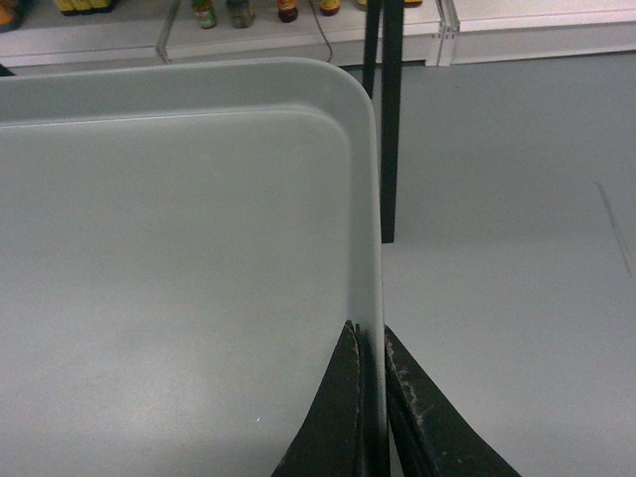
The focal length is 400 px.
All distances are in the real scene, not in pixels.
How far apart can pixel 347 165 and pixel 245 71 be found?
0.049 m

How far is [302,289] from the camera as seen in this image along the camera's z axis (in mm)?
112

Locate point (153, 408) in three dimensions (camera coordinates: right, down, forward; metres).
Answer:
(-0.043, 0.041, 0.099)

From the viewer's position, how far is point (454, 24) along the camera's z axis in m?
1.267

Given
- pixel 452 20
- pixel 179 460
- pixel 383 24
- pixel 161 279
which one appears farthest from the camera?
pixel 452 20

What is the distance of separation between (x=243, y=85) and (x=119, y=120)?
0.052m

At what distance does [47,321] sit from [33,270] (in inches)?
0.78

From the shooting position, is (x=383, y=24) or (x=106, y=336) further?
(x=383, y=24)

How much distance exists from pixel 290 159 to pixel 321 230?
30 millimetres

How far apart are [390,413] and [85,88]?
15.2 cm

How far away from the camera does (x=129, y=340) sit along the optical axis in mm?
108

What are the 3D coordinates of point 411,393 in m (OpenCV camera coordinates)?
(0.016, 0.027, 0.072)

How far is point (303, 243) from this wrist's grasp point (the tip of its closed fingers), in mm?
35

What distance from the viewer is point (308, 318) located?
0.107 metres

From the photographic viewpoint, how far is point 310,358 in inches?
4.01

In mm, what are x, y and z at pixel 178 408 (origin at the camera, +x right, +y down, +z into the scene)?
(-36, 41, 99)

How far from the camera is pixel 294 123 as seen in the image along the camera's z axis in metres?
0.145

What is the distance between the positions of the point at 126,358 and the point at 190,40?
147.6 cm

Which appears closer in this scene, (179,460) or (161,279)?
(179,460)

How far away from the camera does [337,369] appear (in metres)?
0.076

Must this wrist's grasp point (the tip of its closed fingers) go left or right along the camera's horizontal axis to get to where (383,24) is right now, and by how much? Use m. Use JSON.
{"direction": "right", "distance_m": 0.099}

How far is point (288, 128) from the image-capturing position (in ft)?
0.471

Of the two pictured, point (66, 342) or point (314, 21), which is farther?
point (314, 21)

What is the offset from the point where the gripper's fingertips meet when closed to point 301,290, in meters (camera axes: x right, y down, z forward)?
(-0.015, -0.010, 0.011)

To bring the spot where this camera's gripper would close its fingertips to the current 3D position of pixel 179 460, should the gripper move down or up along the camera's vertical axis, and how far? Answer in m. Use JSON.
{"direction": "down", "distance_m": 0.028}

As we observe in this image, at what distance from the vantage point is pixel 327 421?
6.7 cm

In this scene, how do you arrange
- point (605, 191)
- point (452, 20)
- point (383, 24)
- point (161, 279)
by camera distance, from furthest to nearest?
point (452, 20)
point (605, 191)
point (383, 24)
point (161, 279)
